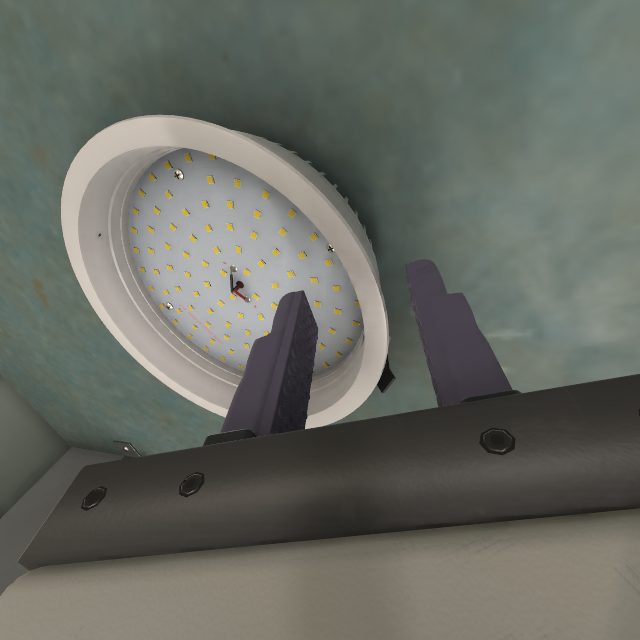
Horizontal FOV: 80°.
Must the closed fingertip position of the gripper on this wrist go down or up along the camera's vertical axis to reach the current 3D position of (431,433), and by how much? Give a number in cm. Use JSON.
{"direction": "down", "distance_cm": 2.6}

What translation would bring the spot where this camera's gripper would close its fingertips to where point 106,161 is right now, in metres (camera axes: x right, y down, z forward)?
(-0.101, -0.055, 0.000)

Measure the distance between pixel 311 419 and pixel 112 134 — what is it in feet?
0.52

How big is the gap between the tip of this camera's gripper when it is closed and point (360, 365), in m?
0.04

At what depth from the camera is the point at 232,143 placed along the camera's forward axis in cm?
12.9

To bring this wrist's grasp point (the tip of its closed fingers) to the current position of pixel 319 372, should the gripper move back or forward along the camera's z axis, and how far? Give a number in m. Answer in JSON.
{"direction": "forward", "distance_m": 0.071}

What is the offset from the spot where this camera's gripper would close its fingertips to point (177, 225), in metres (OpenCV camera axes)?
(-0.088, -0.040, 0.042)

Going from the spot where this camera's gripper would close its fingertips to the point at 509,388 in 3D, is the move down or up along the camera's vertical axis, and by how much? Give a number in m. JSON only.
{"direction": "down", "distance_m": 0.023}

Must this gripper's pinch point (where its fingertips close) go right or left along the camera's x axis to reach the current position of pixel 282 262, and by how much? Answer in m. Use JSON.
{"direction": "left", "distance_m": 0.034}

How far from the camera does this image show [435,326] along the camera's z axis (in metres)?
0.10

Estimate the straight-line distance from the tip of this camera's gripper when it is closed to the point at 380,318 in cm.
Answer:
1.2

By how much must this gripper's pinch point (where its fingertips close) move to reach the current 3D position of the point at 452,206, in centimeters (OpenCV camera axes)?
(4.0, -3.9, 0.8)

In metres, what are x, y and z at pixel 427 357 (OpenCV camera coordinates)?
(0.030, 0.010, 0.106)

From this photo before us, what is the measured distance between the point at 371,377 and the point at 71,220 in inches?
6.21

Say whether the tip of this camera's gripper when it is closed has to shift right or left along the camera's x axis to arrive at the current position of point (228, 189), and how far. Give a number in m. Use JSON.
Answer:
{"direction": "left", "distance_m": 0.057}

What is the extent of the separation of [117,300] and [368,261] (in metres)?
0.16

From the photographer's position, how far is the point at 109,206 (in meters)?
0.19

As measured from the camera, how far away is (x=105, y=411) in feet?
1.33

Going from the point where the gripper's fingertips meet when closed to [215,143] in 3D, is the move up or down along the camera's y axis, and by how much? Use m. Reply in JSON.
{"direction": "up", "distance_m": 0.052}

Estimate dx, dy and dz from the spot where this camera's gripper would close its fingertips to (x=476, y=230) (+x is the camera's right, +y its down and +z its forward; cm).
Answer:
(5.1, -2.9, 1.0)
